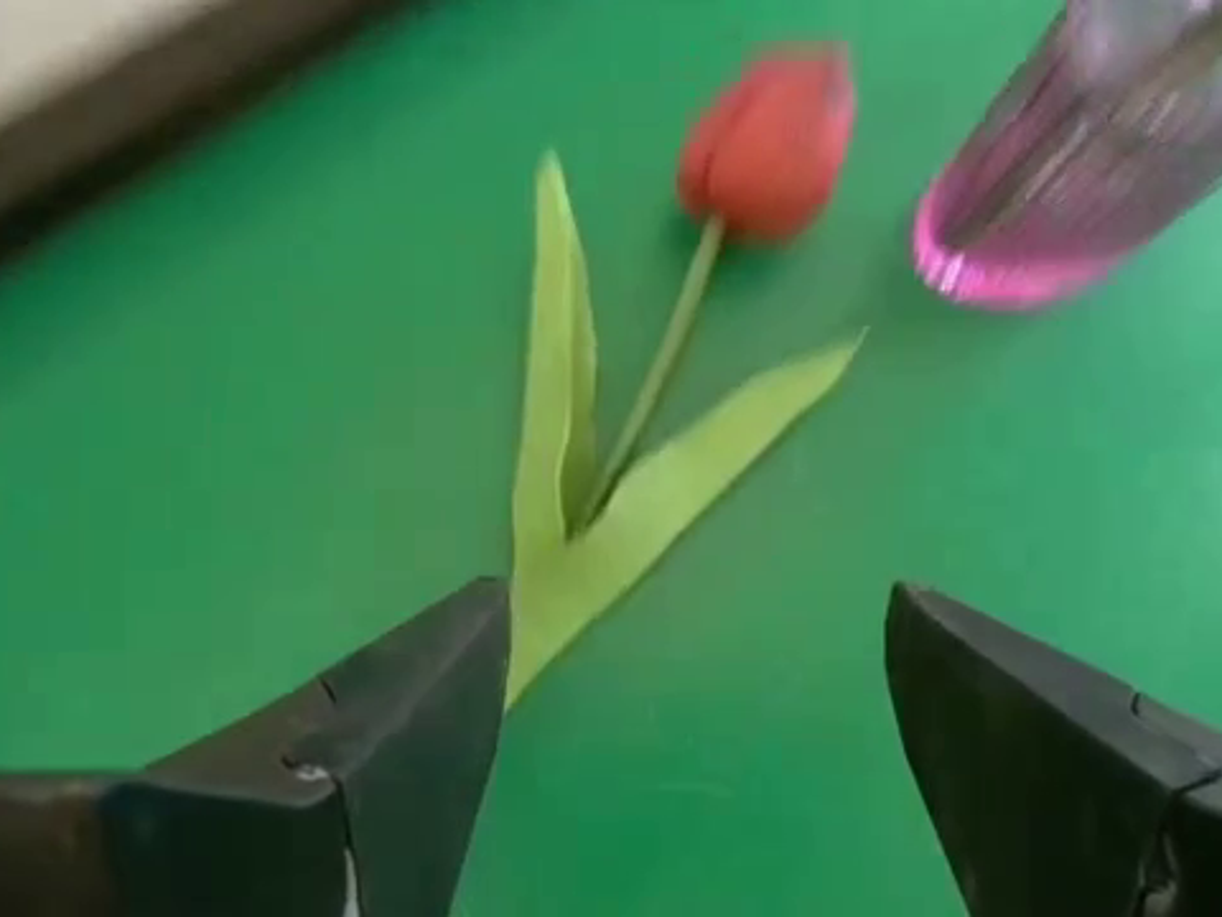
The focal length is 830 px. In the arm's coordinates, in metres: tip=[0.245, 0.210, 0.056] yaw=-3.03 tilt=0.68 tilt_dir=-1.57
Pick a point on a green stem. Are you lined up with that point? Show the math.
Green stem: pixel (701, 268)
Going straight down, the gripper lands at: (646, 661)
Offset right in the picture ≈ 0.013 m
Offset up in the picture ≈ 0.090 m
Picture right, in the arm's axes = (cos(yaw), sin(yaw)) = (cos(-3.03), sin(-3.03)) = (-0.994, -0.111)
Picture up, in the arm's axes = (-sin(yaw), cos(yaw)) = (0.111, -0.994)
Move = offset right · picture right + offset up · picture up = 0.013 · (-0.994, -0.111) + 0.090 · (0.111, -0.994) = (-0.003, -0.091) m
Goal = tip + move = (0.245, 0.210) + (-0.003, -0.091) = (0.242, 0.119) m
Length of the move = √((-0.003)² + (-0.091)²) = 0.091 m
Lined up (within 0.02 m)? 0.091 ≥ 0.02, so no
